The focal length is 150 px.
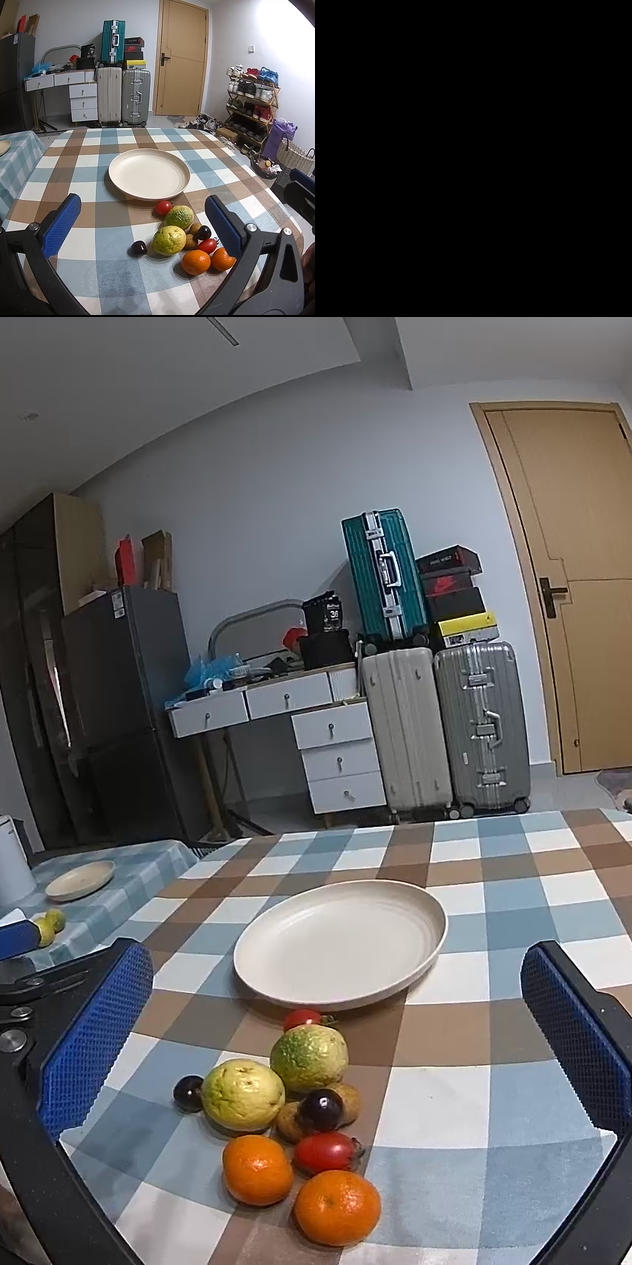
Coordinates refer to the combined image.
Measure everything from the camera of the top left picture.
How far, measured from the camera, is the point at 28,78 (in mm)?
1109

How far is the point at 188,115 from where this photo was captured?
265.9cm

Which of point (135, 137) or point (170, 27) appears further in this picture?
point (170, 27)

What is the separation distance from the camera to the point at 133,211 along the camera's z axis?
277 mm

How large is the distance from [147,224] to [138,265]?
8.3 cm

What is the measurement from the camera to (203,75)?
2.293m

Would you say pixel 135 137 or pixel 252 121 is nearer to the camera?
pixel 135 137

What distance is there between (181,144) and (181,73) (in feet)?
7.008

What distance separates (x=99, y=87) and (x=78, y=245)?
1.734 metres

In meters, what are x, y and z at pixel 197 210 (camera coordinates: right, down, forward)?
(0.086, 0.111, 0.294)

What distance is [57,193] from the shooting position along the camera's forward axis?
27.7cm

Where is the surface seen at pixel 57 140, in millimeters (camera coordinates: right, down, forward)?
(-387, -63, 481)

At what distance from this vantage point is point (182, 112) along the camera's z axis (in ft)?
8.515

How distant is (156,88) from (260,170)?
198.2 cm

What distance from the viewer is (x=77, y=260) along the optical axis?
16.6 centimetres

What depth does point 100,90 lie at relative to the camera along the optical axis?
5.055 feet

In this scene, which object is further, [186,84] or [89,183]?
[186,84]
